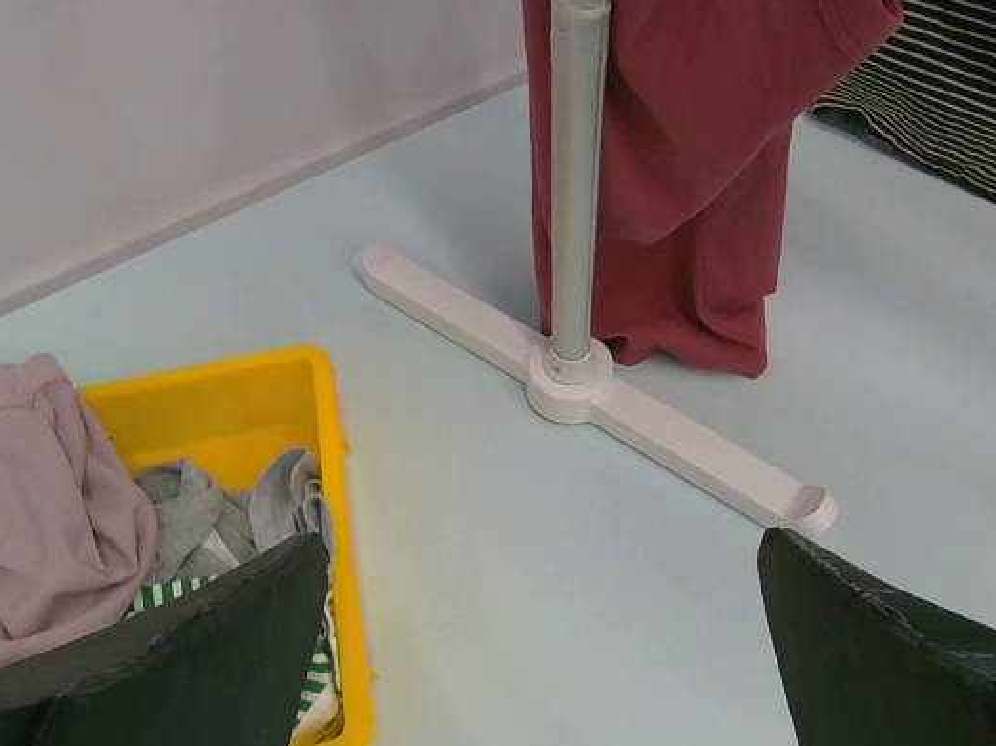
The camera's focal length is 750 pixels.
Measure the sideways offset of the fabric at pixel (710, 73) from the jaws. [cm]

7.1 centimetres right

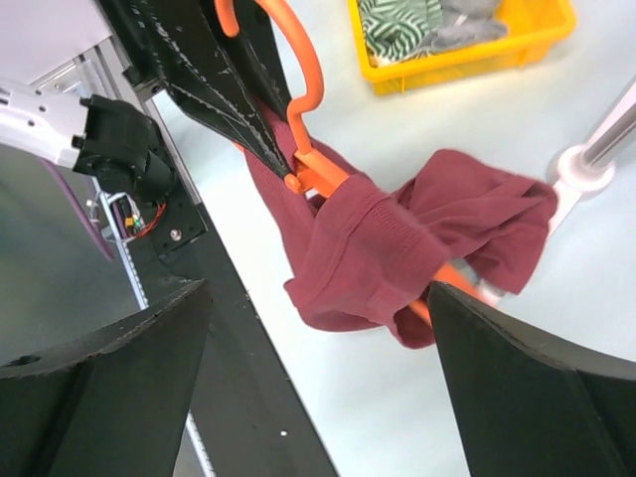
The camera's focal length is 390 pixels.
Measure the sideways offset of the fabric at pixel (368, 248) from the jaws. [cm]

2.4 centimetres right

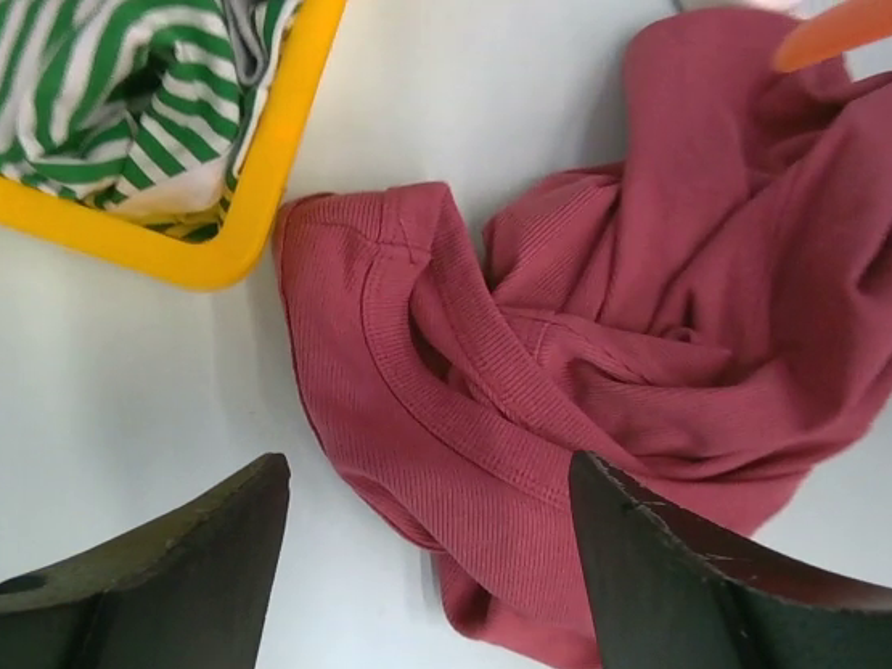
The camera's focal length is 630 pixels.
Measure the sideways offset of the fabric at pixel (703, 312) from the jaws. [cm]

10.0 centimetres right

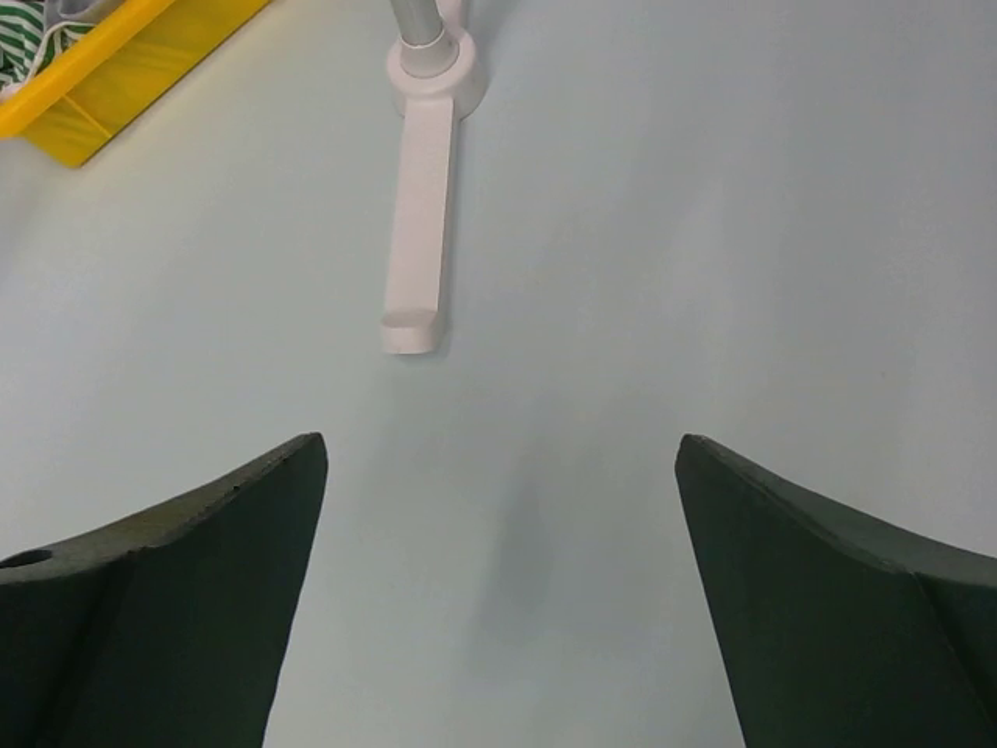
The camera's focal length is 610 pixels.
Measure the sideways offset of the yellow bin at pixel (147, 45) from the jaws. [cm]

23.1 centimetres left

